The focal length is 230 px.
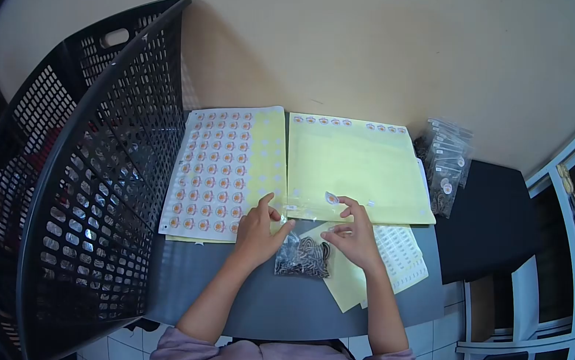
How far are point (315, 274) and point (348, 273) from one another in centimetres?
6.4

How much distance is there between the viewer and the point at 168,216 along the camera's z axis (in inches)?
15.57

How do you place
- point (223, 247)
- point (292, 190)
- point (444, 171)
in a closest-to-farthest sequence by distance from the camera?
point (223, 247) → point (292, 190) → point (444, 171)

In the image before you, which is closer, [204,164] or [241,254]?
[241,254]

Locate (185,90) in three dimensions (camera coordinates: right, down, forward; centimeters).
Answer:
(-25.1, -21.8, 48.6)

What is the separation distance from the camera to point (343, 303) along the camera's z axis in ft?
1.145

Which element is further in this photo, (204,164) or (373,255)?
(204,164)

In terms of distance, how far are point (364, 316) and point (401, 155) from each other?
1.248ft

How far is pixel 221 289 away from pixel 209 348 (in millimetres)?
105

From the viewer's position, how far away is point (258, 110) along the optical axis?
547 mm

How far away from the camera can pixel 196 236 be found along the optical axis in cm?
38.6

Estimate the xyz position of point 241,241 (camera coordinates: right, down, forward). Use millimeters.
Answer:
(-73, 96, 341)

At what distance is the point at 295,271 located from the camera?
1.199 feet

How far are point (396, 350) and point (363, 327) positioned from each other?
3.08 inches

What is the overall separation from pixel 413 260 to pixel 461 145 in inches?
14.49

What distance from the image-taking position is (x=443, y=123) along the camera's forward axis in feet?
1.700

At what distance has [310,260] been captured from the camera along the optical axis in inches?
14.47

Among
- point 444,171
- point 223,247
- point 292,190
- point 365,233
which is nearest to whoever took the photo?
point 365,233

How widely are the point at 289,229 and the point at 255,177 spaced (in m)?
0.139

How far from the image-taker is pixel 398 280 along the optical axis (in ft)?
1.218

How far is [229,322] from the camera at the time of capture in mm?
309

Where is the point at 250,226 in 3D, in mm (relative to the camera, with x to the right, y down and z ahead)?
(-59, 74, 355)

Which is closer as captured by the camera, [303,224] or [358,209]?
[358,209]
